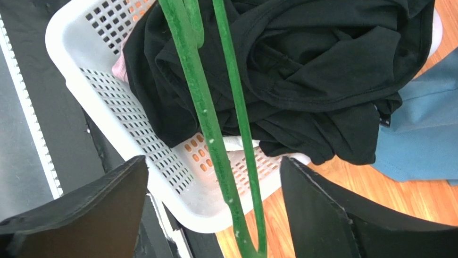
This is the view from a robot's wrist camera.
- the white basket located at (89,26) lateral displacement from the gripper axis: left 0.133 m
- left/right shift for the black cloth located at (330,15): right 0.100 m
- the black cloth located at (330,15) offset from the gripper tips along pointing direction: 0.157 m
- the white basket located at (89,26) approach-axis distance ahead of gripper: 0.204 m
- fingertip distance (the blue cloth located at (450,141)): 0.365 m
